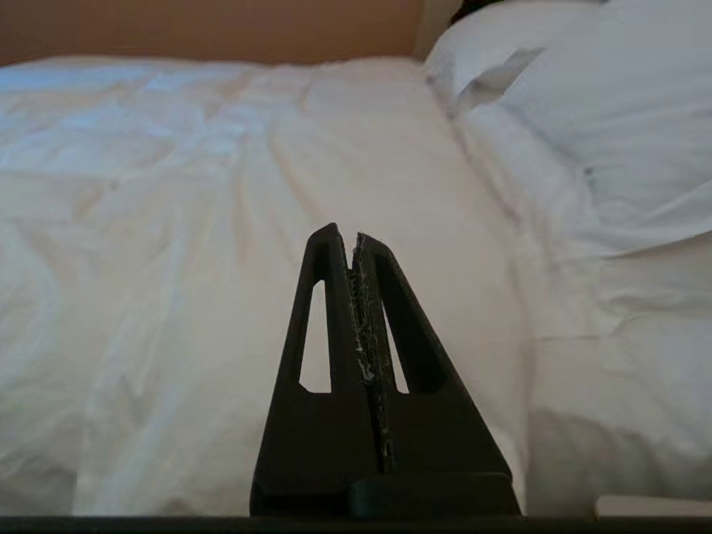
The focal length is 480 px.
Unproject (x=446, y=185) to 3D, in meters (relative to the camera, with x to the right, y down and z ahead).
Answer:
(0.111, -0.102, 0.614)

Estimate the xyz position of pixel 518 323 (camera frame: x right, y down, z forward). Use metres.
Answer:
(0.147, 0.052, 0.455)

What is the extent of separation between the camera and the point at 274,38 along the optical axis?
7.947 feet

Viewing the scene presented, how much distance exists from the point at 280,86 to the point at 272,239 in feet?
3.532

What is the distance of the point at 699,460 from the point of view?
1.557ft

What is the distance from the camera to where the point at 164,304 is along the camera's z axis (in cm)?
46.2

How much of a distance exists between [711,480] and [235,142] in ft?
2.792

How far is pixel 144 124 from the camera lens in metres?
1.058

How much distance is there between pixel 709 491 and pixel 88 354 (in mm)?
606

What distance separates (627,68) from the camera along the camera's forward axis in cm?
66.6

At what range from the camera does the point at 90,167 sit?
796 millimetres

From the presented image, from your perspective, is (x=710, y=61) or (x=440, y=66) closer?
(x=710, y=61)

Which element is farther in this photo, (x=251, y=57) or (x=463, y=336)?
(x=251, y=57)

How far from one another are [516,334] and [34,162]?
2.735ft

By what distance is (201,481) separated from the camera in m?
0.371

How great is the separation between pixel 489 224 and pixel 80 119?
994 mm

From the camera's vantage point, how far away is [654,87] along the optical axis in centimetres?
59.3

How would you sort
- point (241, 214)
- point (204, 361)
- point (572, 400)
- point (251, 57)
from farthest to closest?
point (251, 57)
point (241, 214)
point (572, 400)
point (204, 361)

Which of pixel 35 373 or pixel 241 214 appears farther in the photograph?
pixel 241 214

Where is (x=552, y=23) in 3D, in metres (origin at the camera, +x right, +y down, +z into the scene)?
(0.451, -0.563, 1.151)

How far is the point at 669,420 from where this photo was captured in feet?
1.573

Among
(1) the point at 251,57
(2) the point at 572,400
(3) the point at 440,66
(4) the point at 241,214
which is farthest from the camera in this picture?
(1) the point at 251,57

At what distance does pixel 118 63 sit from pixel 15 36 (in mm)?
1187
